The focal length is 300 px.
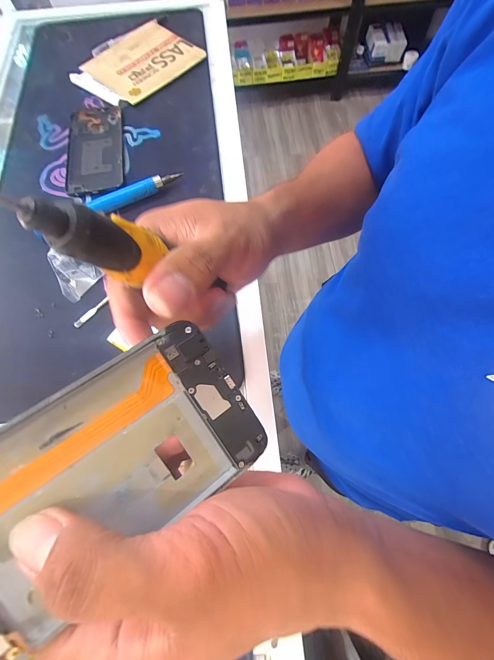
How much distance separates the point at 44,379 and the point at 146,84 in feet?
1.525

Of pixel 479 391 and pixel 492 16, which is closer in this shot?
pixel 479 391

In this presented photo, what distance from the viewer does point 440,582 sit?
0.498 feet

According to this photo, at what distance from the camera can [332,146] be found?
334 millimetres

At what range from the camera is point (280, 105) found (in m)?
2.024

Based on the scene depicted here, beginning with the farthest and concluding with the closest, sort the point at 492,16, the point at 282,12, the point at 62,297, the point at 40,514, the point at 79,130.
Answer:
the point at 282,12 > the point at 79,130 > the point at 62,297 > the point at 492,16 > the point at 40,514

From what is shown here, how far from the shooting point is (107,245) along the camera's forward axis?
115 millimetres

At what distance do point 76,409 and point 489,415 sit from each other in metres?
0.187

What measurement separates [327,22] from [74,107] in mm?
2231

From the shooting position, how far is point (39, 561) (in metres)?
0.096

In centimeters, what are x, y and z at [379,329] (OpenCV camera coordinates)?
(9.1, 0.0, 20.3)

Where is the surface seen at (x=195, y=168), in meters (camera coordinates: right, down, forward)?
(-0.069, -0.216, 0.397)

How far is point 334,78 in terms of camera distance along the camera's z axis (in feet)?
6.434

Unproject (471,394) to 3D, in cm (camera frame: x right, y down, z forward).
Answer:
(11.3, 3.2, 14.9)

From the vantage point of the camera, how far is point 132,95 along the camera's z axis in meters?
0.452

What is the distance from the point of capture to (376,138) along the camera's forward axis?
29.1 cm

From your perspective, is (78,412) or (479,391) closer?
(78,412)

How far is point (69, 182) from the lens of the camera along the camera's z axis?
39.6cm

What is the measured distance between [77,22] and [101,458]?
0.921 m

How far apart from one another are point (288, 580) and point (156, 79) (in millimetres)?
627

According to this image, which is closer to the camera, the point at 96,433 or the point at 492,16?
the point at 96,433

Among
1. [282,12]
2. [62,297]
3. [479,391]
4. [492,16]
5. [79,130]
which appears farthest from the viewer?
[282,12]

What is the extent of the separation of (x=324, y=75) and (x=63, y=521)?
2591 millimetres
